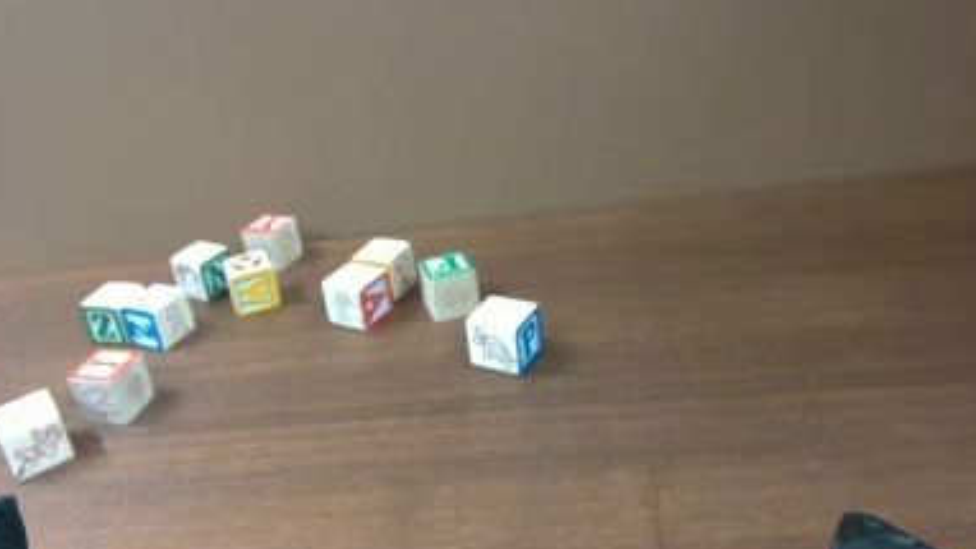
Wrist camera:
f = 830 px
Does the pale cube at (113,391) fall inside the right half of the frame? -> no
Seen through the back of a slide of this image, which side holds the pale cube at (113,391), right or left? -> right
